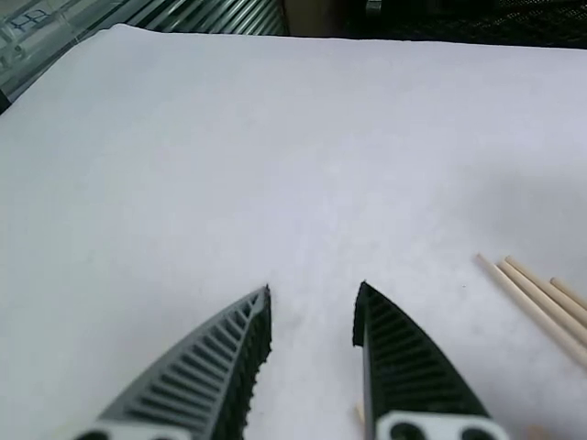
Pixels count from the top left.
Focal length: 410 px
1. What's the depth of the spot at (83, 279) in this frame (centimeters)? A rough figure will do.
29
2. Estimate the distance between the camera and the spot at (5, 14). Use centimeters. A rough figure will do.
51
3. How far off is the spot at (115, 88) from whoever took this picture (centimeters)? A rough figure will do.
46
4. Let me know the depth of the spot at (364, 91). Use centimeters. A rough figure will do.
39
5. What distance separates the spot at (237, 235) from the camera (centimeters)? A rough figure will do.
30
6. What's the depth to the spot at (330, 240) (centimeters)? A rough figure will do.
28
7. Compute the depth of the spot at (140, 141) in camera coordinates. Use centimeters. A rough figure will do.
39
